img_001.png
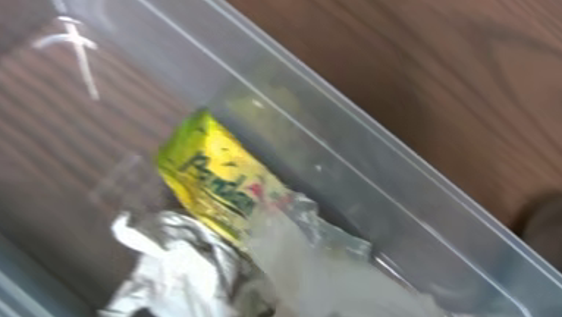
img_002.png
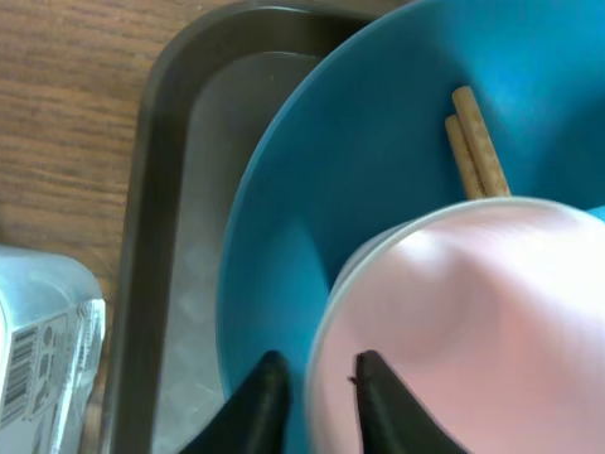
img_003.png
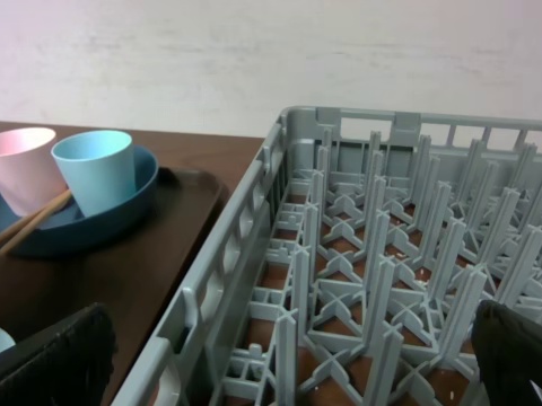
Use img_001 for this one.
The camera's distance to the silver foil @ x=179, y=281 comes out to 212 mm.
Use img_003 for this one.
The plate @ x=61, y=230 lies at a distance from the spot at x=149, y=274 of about 88 mm.
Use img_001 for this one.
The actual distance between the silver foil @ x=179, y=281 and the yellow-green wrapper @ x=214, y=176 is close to 51 mm.
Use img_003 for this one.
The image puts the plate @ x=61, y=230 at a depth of 336 mm.
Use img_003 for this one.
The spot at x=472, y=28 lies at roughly 482 mm from the camera.
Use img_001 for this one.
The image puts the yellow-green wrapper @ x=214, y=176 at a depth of 229 mm.
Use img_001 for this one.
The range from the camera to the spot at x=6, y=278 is 230 mm.
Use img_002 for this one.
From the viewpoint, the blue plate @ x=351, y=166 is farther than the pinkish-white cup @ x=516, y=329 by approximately 39 mm.
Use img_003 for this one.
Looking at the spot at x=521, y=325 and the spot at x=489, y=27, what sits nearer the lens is the spot at x=521, y=325.
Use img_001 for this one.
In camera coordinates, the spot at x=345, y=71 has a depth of 308 mm.
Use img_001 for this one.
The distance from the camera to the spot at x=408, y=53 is 322 mm.
